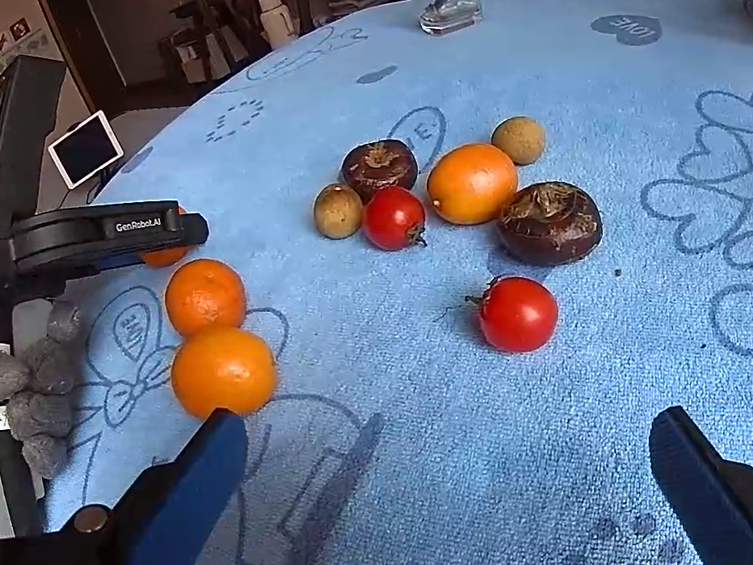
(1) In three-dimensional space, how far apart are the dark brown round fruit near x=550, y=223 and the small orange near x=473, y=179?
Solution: 44 millimeters
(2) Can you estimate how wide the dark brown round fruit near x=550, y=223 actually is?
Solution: 43 millimeters
